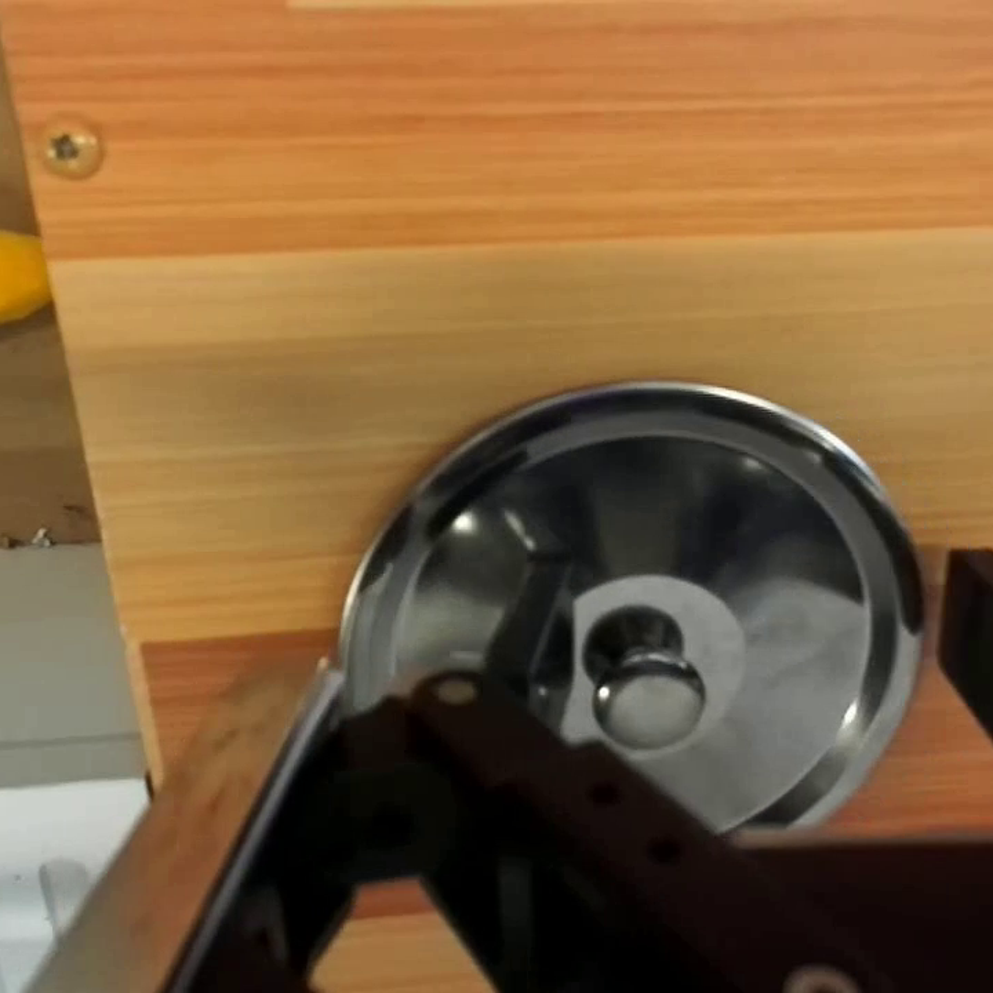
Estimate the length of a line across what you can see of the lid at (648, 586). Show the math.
Real size: about 9.4 cm
Endpoints: (398, 506), (915, 671)
Size in pixels = sqrt((915 - 398)^2 + (671 - 506)^2) = 543 px
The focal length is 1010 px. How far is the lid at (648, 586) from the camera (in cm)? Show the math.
Depth = focal length * real size / size in pixels = 1010 * 9.4 / 543 = 17.5 cm
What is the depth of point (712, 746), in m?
0.181
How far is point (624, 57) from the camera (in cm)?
14.2
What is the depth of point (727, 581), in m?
0.170
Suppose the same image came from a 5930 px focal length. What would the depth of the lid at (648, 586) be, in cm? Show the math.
Depth = focal length * real size / size in pixels = 5930 * 9.4 / 543 = 102.7 cm
